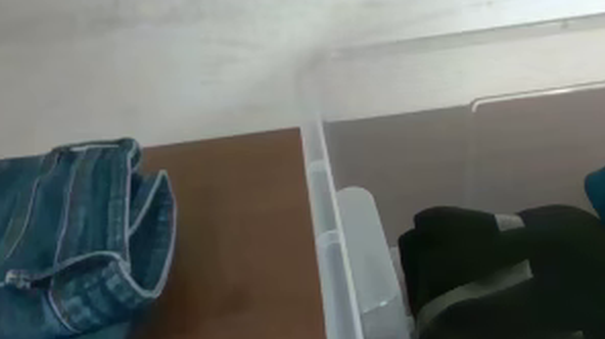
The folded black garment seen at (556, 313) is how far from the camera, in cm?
26.1 cm, roughly.
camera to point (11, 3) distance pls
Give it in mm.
572 mm, roughly.
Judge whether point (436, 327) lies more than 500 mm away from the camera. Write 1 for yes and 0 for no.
0
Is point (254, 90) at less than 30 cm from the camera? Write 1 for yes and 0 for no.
0
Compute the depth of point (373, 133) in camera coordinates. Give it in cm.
Looks like 38.2 cm.
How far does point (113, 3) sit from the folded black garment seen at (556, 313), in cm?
Estimated: 45.3 cm.
